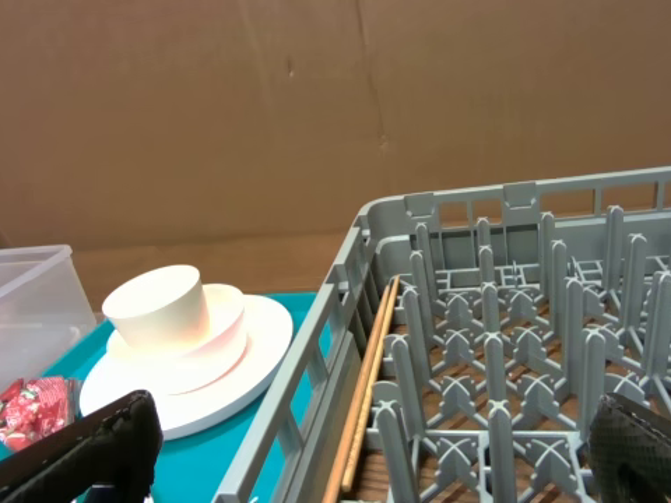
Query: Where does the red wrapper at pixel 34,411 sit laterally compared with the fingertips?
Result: 11.2 in left.
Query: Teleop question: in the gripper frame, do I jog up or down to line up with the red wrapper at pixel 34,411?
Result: Down.
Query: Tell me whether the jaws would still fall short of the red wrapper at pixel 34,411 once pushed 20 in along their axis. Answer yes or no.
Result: No.
